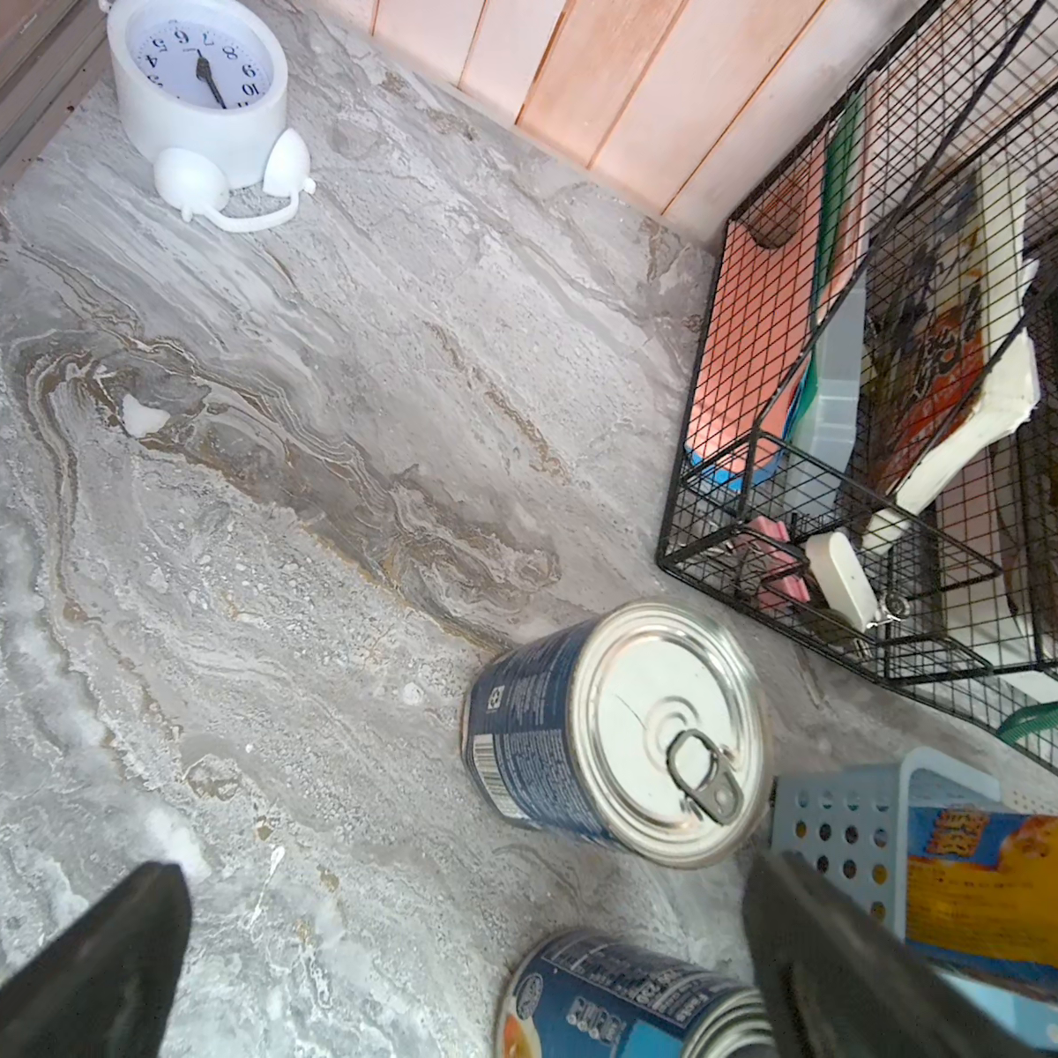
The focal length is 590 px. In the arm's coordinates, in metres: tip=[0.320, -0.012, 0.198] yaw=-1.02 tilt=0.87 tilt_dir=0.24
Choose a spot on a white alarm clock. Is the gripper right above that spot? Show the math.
White alarm clock: pixel (197, 56)
Where the gripper would land: (321, 810)
Gap right in the picture ≈ -0.096 m
Gap up in the picture ≈ 0.348 m
Picture right, in the arm's axes = (cos(yaw), sin(yaw)) = (cos(-1.02), sin(-1.02)) = (0.523, -0.852)
Picture up, in the arm's axes = (-sin(yaw), cos(yaw)) = (0.852, 0.523)
Move = gap right × picture right + gap up × picture up = -0.096 × (0.523, -0.852) + 0.348 × (0.852, 0.523) = (0.246, 0.264) m
New position = tip + move = (0.320, -0.012) + (0.246, 0.264) = (0.566, 0.252) m
Length of the move = √(0.246² + 0.264²) = 0.361 m
Lined up (within 0.02 m)? 0.361 ≥ 0.02, so no
